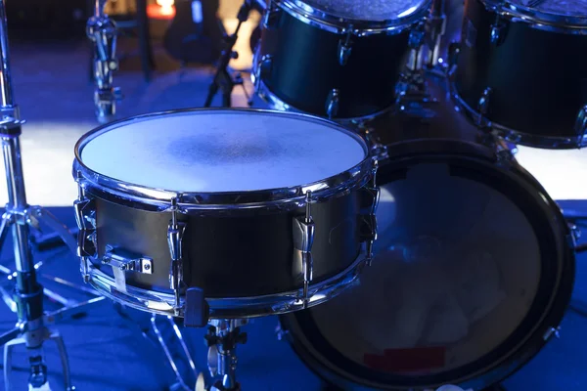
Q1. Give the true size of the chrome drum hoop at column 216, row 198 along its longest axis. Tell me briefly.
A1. It's 35.0 centimetres long.

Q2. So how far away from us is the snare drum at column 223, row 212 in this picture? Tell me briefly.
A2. The snare drum at column 223, row 212 sits about 115.5 centimetres away.

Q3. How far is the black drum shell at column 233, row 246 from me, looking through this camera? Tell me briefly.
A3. The depth is 118.1 centimetres.

